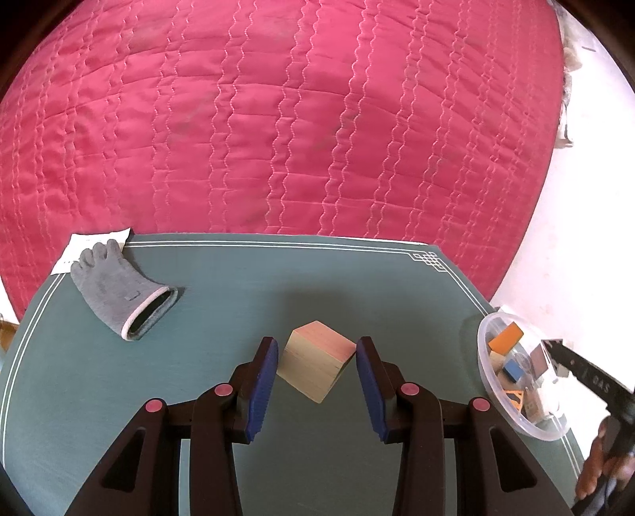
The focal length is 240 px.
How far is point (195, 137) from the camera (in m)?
0.291
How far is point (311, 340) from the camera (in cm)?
11.2
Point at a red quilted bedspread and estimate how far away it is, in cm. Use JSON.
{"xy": [373, 119], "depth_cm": 34.3}
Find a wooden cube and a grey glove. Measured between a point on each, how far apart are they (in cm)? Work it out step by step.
Wooden cube: at (316, 355), depth ≈ 11.0 cm
Grey glove: at (129, 301), depth ≈ 20.9 cm
Offset in the image plane ≈ 20.8 cm
Depth offset = 20.9 - 11.0 = 9.9 cm
Total distance = sqrt(offset in the image plane^2 + depth offset^2) = sqrt(20.8^2 + 9.9^2) = 23.0 cm
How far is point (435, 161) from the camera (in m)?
0.418
